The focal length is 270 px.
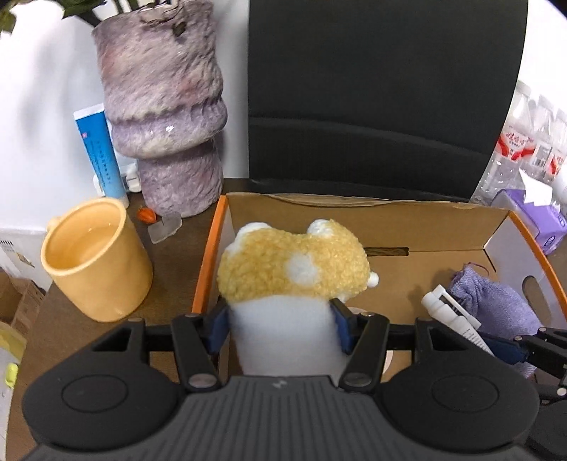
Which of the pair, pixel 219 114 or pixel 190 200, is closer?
pixel 219 114

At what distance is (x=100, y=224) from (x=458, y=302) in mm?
349

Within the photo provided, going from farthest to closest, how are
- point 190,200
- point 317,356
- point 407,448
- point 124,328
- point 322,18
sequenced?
point 190,200 → point 322,18 → point 317,356 → point 124,328 → point 407,448

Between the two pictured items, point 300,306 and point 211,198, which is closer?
point 300,306

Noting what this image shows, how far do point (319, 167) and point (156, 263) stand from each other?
0.19 m

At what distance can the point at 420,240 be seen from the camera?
258 mm

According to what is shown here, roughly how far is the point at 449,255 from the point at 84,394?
0.34 metres

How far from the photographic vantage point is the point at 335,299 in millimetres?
128

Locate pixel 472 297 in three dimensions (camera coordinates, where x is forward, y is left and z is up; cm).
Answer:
(19.5, -17.9, -5.5)

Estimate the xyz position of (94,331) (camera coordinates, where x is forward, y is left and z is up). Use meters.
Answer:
(0.195, 0.177, -0.088)

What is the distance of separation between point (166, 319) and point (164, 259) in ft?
0.23

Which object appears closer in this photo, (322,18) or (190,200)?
(322,18)

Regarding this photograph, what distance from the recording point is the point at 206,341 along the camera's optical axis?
0.09 metres

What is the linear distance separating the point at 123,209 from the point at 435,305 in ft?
0.94

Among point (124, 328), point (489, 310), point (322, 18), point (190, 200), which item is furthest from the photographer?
point (190, 200)

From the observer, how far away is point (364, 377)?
0.06m

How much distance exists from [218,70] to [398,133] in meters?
0.18

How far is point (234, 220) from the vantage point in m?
0.23

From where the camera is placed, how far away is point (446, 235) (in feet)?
0.83

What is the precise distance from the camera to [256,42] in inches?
6.26

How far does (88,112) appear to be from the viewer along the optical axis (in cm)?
21.8

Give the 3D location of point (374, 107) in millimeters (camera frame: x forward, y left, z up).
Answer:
(191, -78, 109)

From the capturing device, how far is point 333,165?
0.23 m
